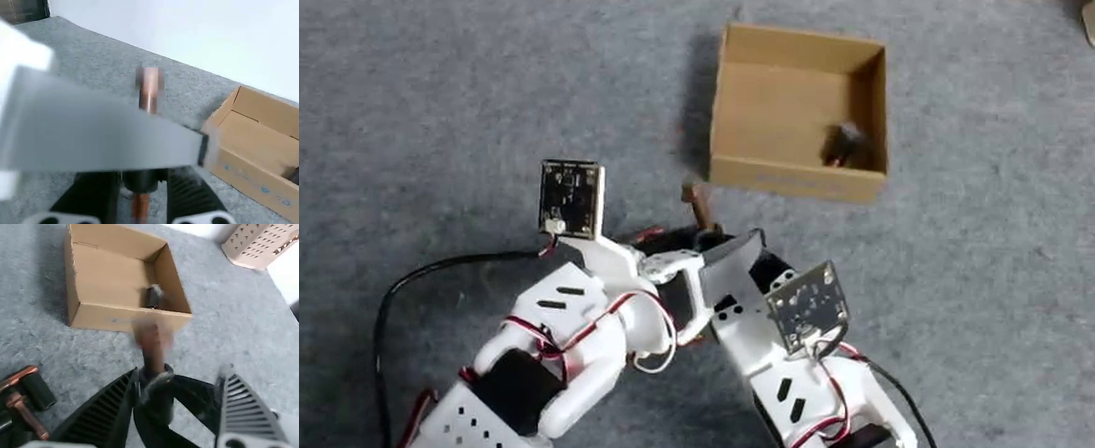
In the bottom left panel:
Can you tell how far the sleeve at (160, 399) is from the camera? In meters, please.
0.126 meters
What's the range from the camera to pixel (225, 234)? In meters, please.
0.599 meters
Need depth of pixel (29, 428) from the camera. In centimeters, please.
20.3 centimeters
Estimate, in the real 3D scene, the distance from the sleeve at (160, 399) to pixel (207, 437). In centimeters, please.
20.0 centimeters
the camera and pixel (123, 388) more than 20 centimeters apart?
no
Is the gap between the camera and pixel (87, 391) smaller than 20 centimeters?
no
